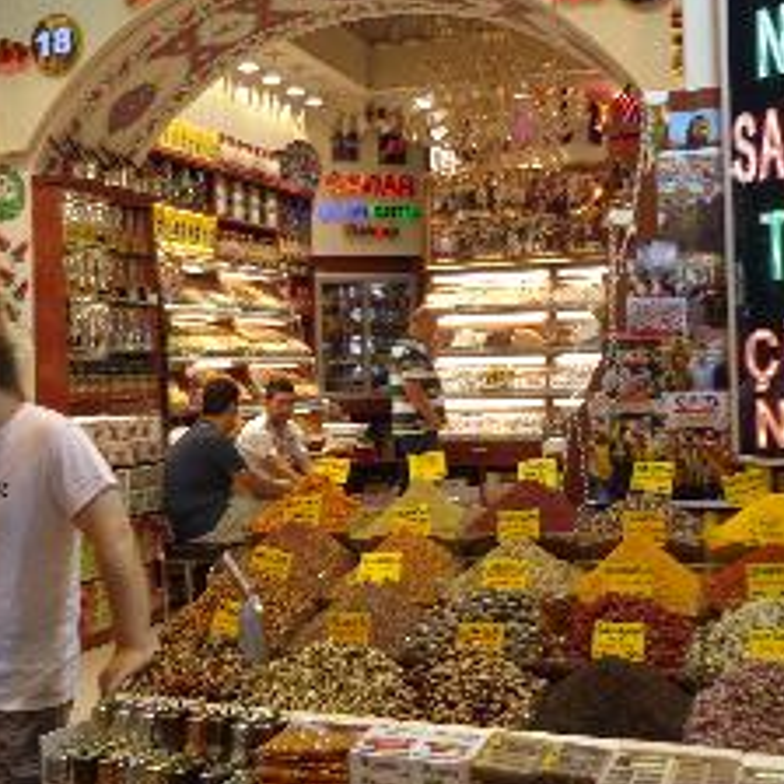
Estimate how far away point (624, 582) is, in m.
3.52
